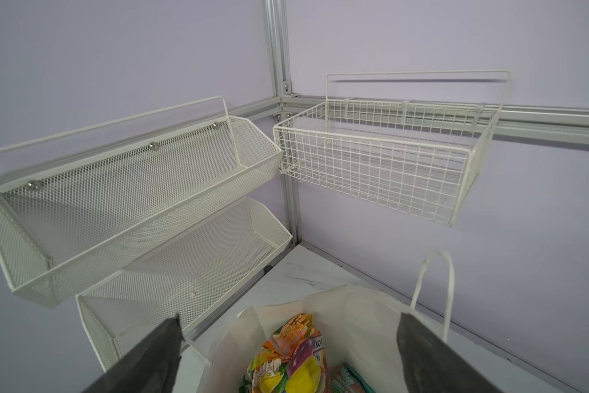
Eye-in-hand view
State whether the open bag @ (352, 303) appears to the right or left of the fingertips in the image.
Right.

So, the orange snack @ (291, 356) or the teal packet @ (352, 387), which would you say is farther from the gripper's fingertips?
The teal packet.

Assess: does a 20 cm forward motion of the gripper leave the fingertips short of the open bag @ (352, 303)?
No.

On the screen, to get to the open bag @ (352, 303), which vertical direction does the teal packet @ (352, 387) need to take?
Up.

